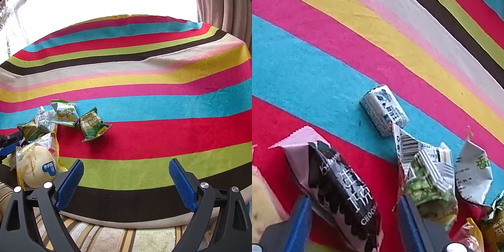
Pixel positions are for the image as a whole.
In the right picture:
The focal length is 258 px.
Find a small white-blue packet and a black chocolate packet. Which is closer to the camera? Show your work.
Small white-blue packet: at (384, 110), depth ≈ 17.8 cm
Black chocolate packet: at (343, 193), depth ≈ 11.9 cm
Depths: 11.9 < 17.8
Closer to the camera: black chocolate packet
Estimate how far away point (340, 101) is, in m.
0.180
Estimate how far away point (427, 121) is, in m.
0.227
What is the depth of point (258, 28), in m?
0.165
